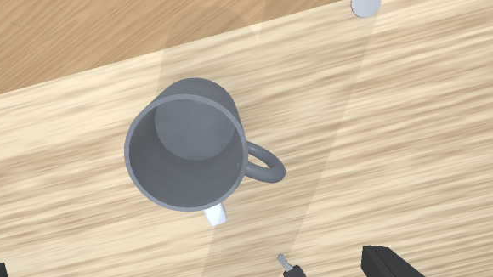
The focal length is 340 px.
Report the horizontal and vertical correction that brings the gripper in line with the coin. Report lengths in centimetres.
Move the gripper 13.1cm right and 8.7cm up.

Lining up with the key — what's the left/right and up/down move for the gripper, in centimetres?
Correction is 8.6cm right and 16.7cm down.

What's the straight-line gap from fingertip to the mug, in centimetres?
About 21.4cm straight-line.

Give the along-axis distance from the fingertip plane to the key. Report lengths in centimetres.
The key is 21.0cm ahead.

How far must the jaws travel forward to reach the level of the coin, in centimetres?
Around 21.2cm forward.

Need the left-right offset of the spot at (x=7, y=100) wrt the fingertips. Report lengths in centimetres.
About 17.0cm left, I think.

Along the gripper's pointing direction, how far is the fingertip plane from the spot at (x=7, y=100), in centimetres?
About 21.7cm along the axis.

What direction, left or right, puts the gripper in line with the spot at (x=263, y=102)?
I'm going with right.

